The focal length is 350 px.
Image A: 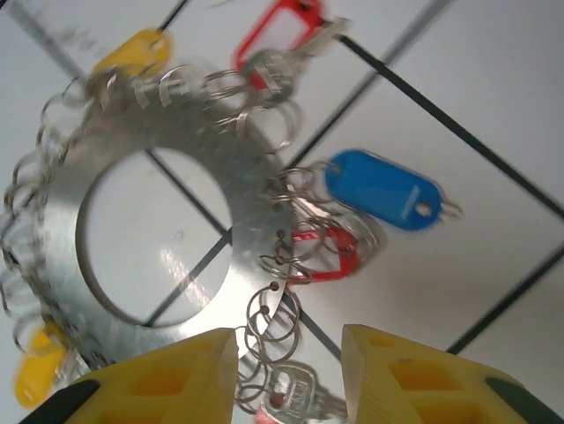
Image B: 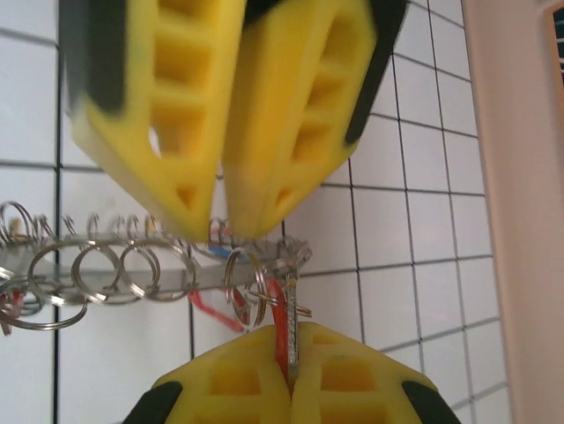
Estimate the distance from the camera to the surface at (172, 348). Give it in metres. ~0.292 m.
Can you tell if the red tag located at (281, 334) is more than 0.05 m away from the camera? Yes.
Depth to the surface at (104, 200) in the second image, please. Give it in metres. ~0.278 m.
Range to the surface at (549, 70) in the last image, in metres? ~0.540 m.
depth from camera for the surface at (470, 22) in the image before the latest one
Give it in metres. ~0.140 m.
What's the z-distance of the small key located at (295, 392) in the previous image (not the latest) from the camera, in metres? ~0.150 m.
